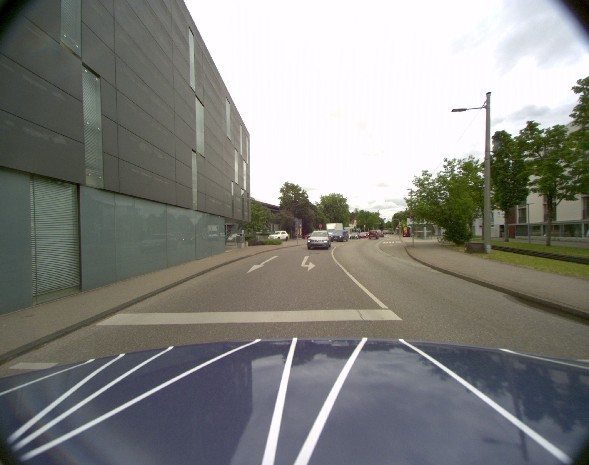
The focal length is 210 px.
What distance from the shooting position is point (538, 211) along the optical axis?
95.2ft

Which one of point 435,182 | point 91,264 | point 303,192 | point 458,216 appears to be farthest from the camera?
point 303,192

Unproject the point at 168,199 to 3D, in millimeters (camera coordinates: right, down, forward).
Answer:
(-5456, -1526, 8883)

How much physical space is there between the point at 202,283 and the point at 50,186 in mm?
4309

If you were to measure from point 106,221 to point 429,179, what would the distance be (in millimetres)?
20218

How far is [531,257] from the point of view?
1242 cm

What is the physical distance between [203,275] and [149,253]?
7.33 ft

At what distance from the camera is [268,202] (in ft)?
167

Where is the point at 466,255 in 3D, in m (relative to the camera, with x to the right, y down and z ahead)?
(10.45, 1.24, 12.65)

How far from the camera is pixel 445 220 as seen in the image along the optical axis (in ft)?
59.2

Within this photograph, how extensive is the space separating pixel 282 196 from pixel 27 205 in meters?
46.2

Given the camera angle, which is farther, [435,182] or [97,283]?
[435,182]

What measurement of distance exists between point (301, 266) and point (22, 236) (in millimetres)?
8226

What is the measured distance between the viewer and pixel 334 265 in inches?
396

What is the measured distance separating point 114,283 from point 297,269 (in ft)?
20.7

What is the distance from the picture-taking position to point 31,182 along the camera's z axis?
4.44m

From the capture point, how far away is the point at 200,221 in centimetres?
1198

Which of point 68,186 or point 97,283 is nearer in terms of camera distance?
point 68,186

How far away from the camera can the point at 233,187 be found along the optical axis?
1785cm

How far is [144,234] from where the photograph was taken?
764 centimetres

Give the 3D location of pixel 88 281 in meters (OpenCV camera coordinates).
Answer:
(-5.58, 1.27, 5.58)

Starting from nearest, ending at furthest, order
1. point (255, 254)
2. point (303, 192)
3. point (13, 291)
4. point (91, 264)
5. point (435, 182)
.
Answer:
point (13, 291) → point (91, 264) → point (255, 254) → point (435, 182) → point (303, 192)

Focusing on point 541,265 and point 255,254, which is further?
point 255,254
